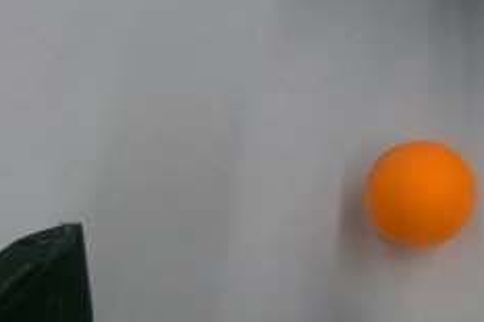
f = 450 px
Width-wise, the orange ball comes in at 4 centimeters.
By my estimate, the orange ball is 15 centimeters from the camera.
